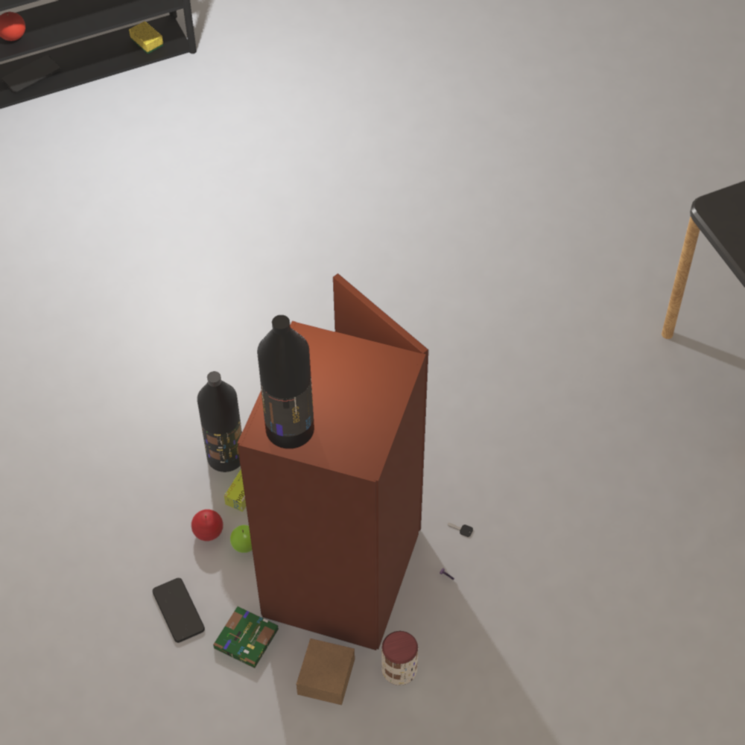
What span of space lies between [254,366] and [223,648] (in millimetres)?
751

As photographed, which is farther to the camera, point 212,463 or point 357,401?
point 212,463

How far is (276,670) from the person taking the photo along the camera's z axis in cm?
316.1

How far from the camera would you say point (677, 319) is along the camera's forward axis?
3.709 m

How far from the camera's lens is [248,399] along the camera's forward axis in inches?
140.65

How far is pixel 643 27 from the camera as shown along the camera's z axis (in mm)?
4342

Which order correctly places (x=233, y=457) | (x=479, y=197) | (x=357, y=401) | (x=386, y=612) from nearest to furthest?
(x=357, y=401)
(x=386, y=612)
(x=233, y=457)
(x=479, y=197)

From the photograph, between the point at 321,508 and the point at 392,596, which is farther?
the point at 392,596

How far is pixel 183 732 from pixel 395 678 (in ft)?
1.468

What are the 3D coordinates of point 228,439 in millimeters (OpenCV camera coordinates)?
(-320, 150, 3352)

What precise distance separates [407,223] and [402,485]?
1136mm

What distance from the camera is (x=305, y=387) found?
257.1 centimetres

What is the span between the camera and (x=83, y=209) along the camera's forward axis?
393.3cm

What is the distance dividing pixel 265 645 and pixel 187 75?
178.4 cm

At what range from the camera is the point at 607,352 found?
365.2 cm

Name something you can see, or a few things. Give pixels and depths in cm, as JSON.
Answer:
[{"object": "key", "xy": [463, 530], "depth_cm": 335.6}, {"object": "box", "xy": [325, 671], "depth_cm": 310.1}]

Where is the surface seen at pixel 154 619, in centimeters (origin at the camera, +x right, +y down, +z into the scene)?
(-46.7, 52.9, 323.3)

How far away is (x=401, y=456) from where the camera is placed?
9.289 feet
